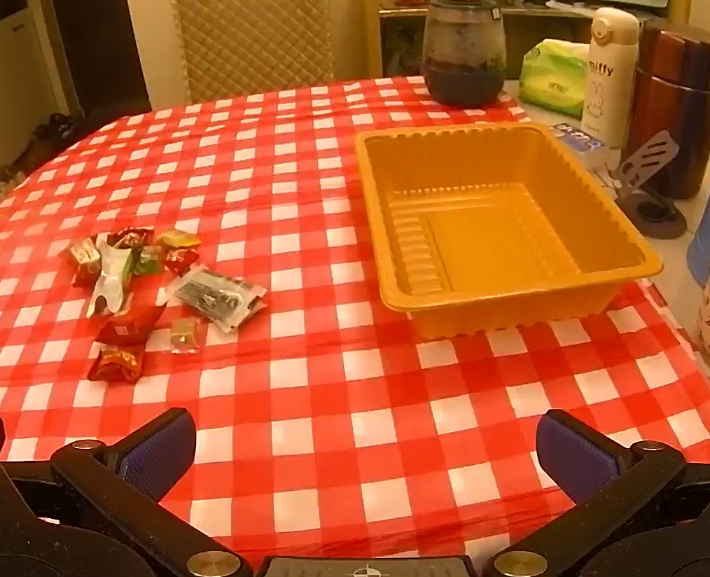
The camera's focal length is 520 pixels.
pixel (554, 299) distance from viewpoint = 366mm
pixel (102, 35) distance from viewpoint = 2761mm
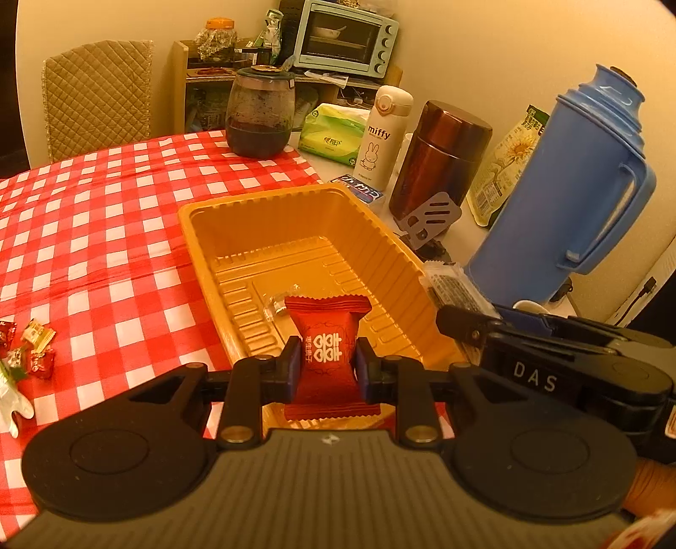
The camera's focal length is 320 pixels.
pixel (566, 370) distance from viewpoint = 83mm
pixel (245, 189) distance from viewpoint = 467mm
